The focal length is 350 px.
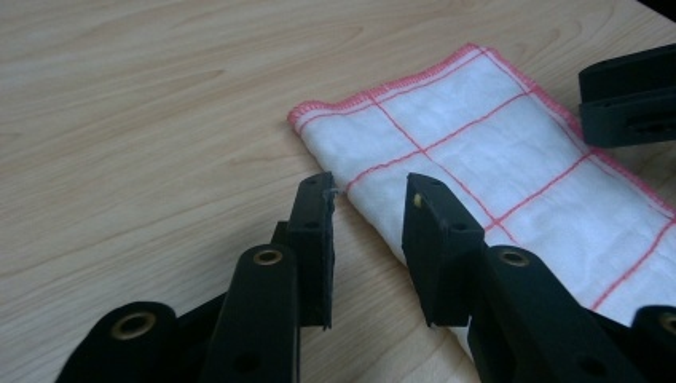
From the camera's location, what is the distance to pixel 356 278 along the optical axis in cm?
13.1

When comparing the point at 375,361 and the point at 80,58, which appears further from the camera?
the point at 80,58

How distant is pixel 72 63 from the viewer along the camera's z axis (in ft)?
0.555

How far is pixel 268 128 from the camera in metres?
0.165

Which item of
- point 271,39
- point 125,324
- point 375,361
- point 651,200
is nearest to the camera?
point 125,324

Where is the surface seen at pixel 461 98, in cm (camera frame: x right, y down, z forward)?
(6.7, -5.0, 18.6)

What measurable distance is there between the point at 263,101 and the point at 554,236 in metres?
0.146

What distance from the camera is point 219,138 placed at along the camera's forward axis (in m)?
0.158

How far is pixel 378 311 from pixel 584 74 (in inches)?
6.64

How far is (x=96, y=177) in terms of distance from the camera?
13.7 centimetres

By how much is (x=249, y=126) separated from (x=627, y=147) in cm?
21.5

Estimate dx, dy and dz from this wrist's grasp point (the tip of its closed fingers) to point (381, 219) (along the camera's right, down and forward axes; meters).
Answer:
(0.007, 0.004, 0.022)

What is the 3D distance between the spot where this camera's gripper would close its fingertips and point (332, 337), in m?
0.045

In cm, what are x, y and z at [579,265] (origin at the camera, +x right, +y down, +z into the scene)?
(9.7, 3.0, 13.6)

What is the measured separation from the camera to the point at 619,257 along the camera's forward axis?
14.1 centimetres

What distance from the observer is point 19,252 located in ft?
0.386

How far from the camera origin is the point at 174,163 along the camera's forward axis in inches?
5.77

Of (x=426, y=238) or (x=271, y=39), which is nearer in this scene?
(x=426, y=238)

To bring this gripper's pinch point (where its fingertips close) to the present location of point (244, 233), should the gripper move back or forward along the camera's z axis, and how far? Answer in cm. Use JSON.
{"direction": "forward", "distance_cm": 2.1}

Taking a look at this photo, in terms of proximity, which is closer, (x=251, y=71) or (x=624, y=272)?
(x=624, y=272)

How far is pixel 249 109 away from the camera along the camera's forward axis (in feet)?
0.559

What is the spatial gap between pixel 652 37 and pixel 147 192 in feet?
1.294

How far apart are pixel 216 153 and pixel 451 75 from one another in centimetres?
13.5

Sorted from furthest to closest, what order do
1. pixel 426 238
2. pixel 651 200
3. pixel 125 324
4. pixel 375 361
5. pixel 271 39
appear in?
pixel 271 39
pixel 651 200
pixel 375 361
pixel 426 238
pixel 125 324

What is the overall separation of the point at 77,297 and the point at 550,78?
0.277m

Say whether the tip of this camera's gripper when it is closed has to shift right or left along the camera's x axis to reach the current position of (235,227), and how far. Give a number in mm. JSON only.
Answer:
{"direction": "left", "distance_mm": 50}

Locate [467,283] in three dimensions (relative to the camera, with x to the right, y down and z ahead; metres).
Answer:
(0.028, 0.020, 0.074)
